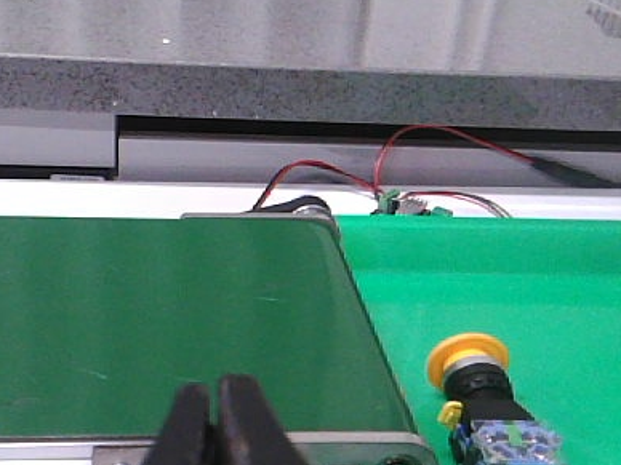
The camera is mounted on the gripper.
**Question:** To narrow the gap between the button seen at (492, 414) and the green belt seen at (23, 325) by nudging only the green belt seen at (23, 325), which side of the green belt seen at (23, 325) do you touch, left or right, in the camera's view?
**Answer:** Left

**Question:** Scanning the photo from its right edge to its left, does the centre come before or after the green tray seen at (599, 342)?
**Answer:** After

**Question:** When a scanner sweeps this picture from top to bottom, does it reach the button seen at (492, 414) earlier than the green belt seen at (23, 325)?
**Answer:** No

**Question:** Relative to the gripper, which way, left or right in the camera view, is the button seen at (492, 414)'s sideways misalignment?
**Answer:** Right

